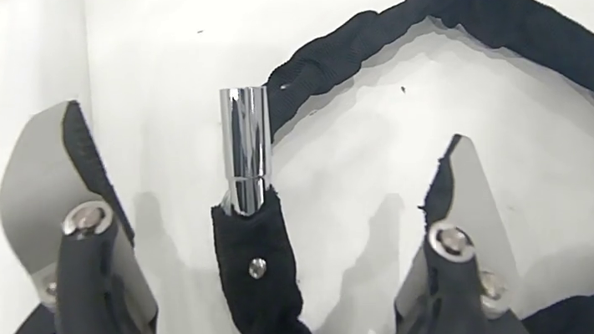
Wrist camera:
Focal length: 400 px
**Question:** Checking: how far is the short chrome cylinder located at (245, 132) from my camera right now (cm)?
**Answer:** Around 12.5 centimetres.

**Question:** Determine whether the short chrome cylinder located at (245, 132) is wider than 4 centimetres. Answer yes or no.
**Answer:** No.

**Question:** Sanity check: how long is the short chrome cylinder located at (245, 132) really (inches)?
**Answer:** Around 1.6 inches.

